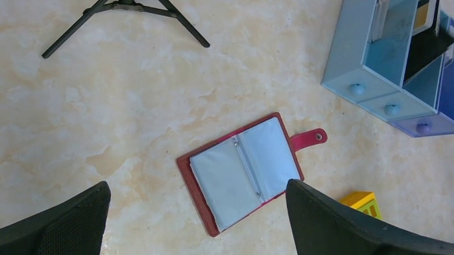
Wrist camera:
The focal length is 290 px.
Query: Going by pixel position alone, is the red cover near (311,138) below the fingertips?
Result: No.
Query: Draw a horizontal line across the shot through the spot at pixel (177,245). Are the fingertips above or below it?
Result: The fingertips appear above the spot at pixel (177,245) in the shot.
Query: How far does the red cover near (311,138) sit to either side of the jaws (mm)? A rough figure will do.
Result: 153 millimeters right, approximately.
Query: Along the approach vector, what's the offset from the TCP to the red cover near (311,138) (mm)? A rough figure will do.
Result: The red cover near (311,138) is 188 millimeters ahead.
